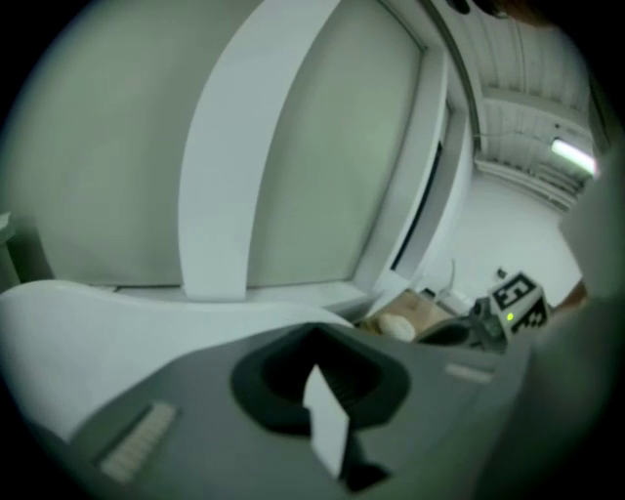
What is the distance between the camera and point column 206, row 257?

It's roughly 15.0 inches from the lens.

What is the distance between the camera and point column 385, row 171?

It's roughly 31.2 inches from the lens.

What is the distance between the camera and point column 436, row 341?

It's roughly 5.9 inches from the lens.

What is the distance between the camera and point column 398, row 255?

It's roughly 64.2 inches from the lens.

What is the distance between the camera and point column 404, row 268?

It's roughly 61.8 inches from the lens.

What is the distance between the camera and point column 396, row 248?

It's roughly 35.1 inches from the lens.

